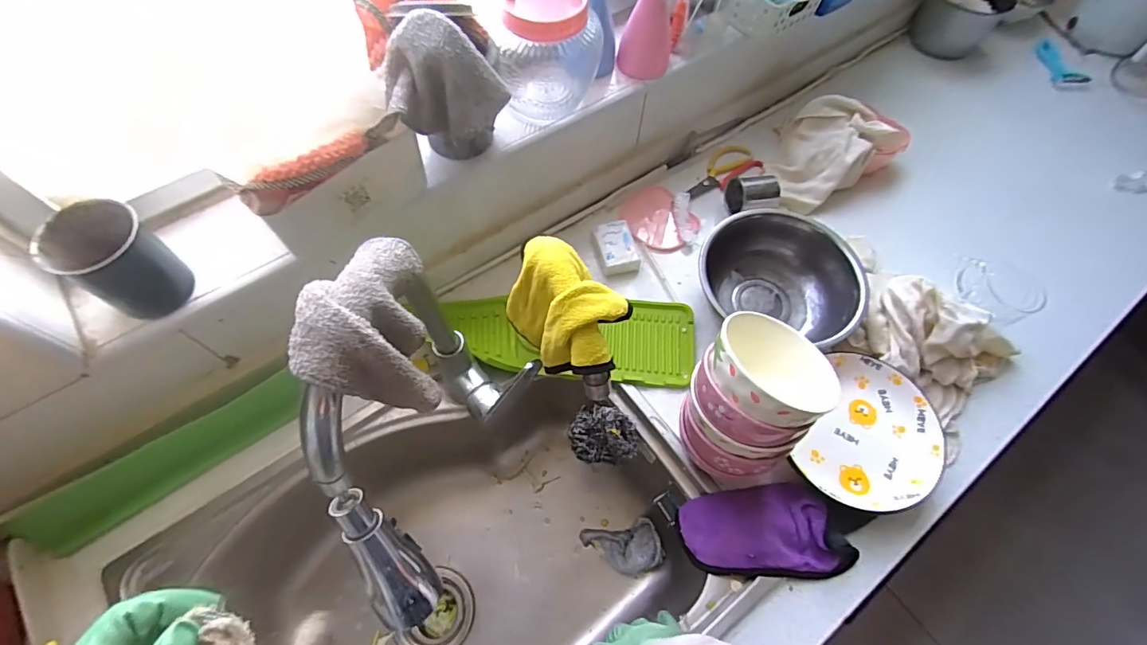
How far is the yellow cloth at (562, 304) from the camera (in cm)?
44.5
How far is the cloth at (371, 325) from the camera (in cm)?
33.1
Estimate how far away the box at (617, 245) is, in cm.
71.2
